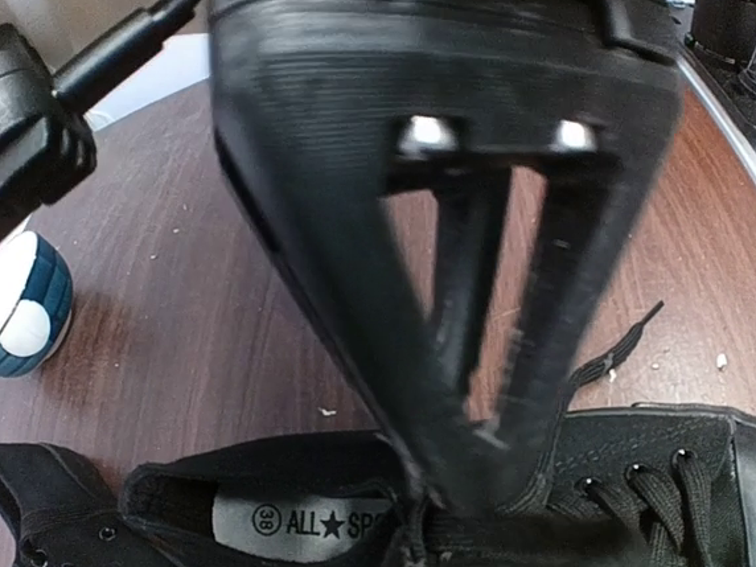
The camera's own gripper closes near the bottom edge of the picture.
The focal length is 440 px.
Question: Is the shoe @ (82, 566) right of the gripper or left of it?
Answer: Left

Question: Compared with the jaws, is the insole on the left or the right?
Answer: Left

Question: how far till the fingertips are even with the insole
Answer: 1.7 in

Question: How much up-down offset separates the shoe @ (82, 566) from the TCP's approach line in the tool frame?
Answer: Down 2.4 in

